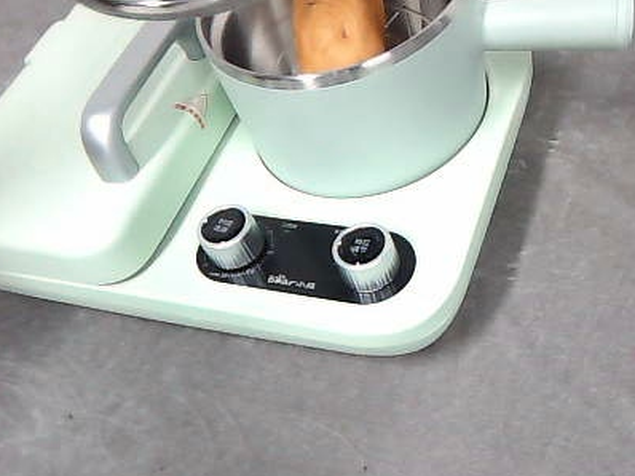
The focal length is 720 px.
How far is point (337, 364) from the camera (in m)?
0.433
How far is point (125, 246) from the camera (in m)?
0.413
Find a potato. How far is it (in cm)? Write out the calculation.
Location: (337, 2)
Edges: (294, 17), (385, 17)
Size in the image = 385 - 294 = 91 px
Actual size ≈ 5.1 cm
Depth = focal length * actual size / size in the image = 720 * 5.1 / 91 = 40.4 cm
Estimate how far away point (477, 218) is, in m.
0.400
